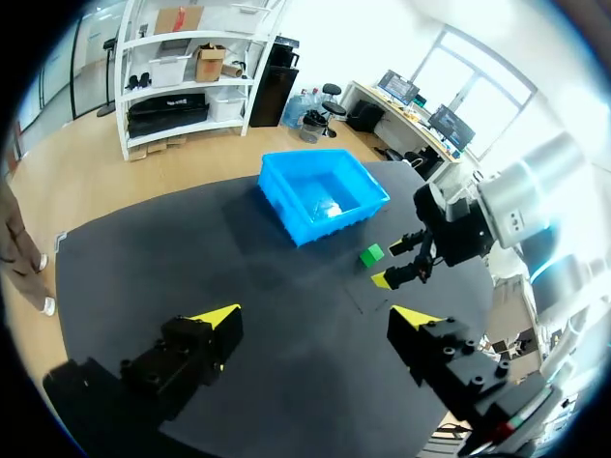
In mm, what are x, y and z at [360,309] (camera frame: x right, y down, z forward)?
(90, 134, 310)

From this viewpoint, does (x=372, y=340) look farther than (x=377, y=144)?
No

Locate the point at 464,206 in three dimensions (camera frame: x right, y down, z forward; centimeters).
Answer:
(20.6, -3.1, 20.5)

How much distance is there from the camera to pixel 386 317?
0.32 m

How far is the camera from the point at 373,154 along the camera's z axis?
2444 millimetres

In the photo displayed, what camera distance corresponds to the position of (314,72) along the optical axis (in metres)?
1.79

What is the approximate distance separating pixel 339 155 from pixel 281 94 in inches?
66.13

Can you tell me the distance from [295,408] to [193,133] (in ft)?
6.41

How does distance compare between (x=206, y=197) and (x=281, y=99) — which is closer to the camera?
(x=206, y=197)

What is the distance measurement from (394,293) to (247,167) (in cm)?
140.6

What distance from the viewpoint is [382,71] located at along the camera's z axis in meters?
2.15

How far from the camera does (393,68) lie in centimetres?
214.8

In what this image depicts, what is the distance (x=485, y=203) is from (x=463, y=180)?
312.6 cm

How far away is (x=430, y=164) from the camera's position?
197.2cm

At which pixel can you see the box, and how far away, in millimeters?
(323, 196), 437 millimeters

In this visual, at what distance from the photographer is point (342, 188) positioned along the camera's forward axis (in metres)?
0.48

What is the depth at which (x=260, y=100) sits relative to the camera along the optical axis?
63.55 inches

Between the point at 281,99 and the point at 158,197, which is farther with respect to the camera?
the point at 281,99
